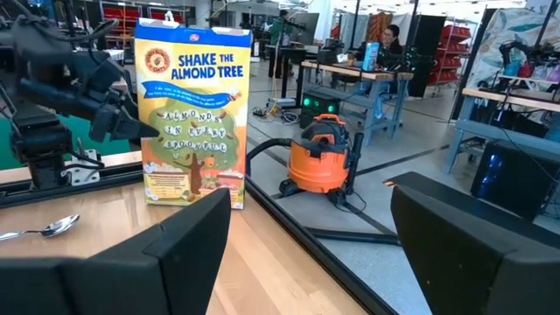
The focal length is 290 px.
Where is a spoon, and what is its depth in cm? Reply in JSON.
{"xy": [59, 227], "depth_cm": 47.5}
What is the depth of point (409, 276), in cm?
153.4
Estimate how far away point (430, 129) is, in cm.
423.0
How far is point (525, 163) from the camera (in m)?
2.154
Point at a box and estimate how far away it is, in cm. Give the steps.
Location: (193, 60)
Edges: (139, 111), (246, 116)
Size in the image = sqrt((246 - 139)^2 + (116 - 111)^2) = 107 px
True size: about 18.8 cm
Distance = focal length * true size / size in the image = 290 * 18.8 / 107 = 51.0 cm
